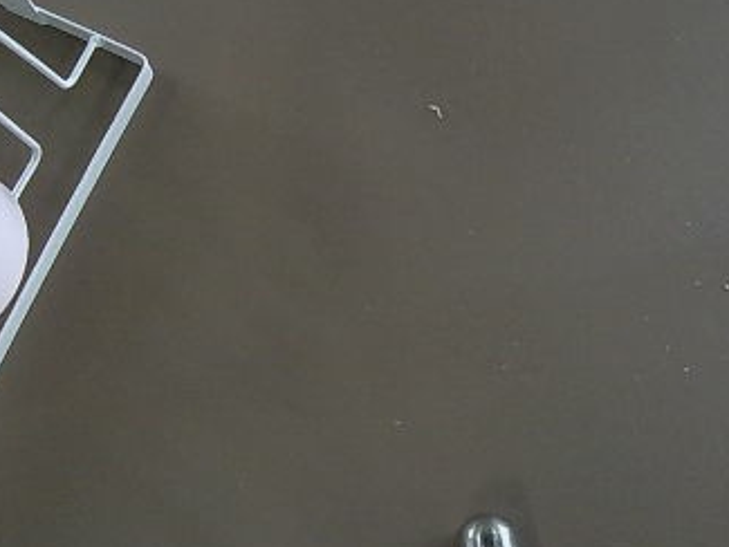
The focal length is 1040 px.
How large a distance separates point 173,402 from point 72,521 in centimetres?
6.1

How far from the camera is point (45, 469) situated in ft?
1.445

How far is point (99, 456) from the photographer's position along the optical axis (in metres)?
0.442

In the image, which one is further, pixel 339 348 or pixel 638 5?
pixel 638 5

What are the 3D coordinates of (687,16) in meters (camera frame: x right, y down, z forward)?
(0.152, -0.121, 0.481)

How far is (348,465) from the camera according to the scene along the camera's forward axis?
44.3 centimetres

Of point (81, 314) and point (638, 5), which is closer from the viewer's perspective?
point (81, 314)

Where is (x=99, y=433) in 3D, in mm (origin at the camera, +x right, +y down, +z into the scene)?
(-110, 66, 443)

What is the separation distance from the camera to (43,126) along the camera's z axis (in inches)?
18.21

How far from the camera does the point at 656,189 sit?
1.532 feet

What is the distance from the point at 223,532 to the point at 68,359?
0.097 metres

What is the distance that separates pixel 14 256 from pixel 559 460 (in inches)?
9.26

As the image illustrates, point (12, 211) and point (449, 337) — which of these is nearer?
point (12, 211)

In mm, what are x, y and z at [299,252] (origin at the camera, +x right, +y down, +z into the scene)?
(-28, -9, 458)

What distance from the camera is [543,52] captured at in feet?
1.563

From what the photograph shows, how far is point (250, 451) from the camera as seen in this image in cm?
44.4

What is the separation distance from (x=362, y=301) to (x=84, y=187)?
0.131 m

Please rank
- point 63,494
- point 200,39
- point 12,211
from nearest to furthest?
1. point 12,211
2. point 63,494
3. point 200,39

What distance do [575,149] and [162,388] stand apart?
210 mm

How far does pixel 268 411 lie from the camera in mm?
446

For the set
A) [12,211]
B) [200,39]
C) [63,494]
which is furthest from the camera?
[200,39]

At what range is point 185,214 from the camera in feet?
1.508

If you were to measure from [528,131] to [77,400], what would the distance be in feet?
0.750
